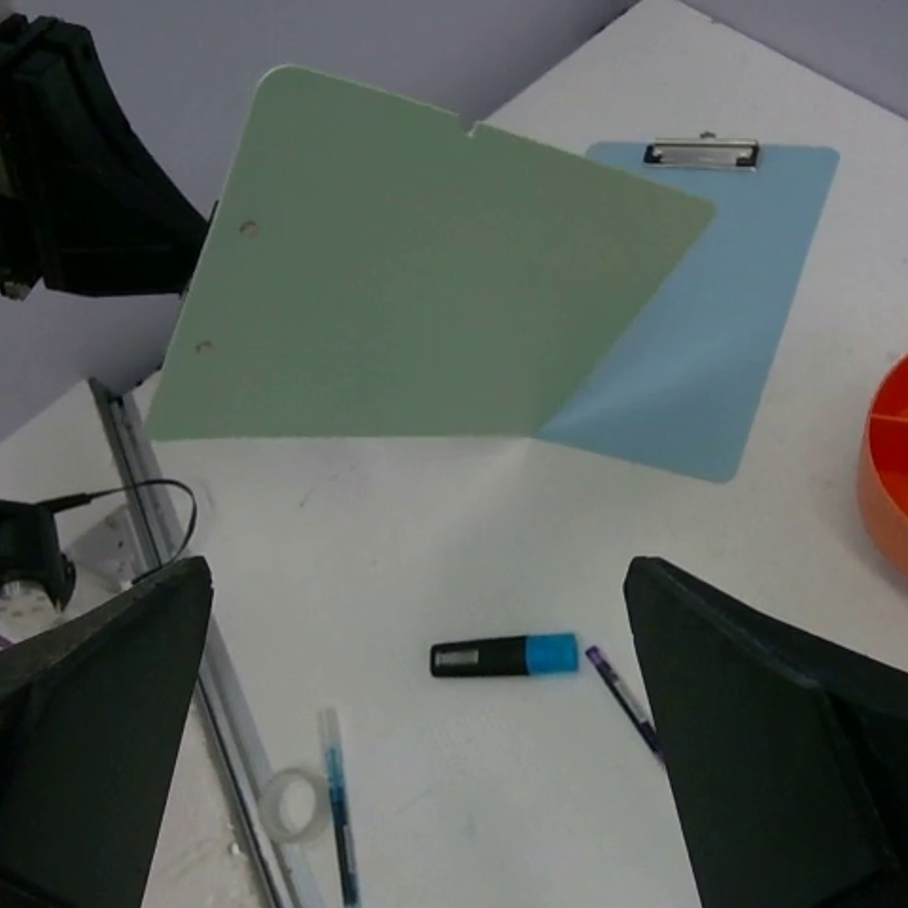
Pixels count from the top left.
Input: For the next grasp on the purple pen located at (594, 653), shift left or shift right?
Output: Right
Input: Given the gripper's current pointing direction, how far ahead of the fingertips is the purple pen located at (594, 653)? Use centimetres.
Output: Roughly 15.1 centimeters
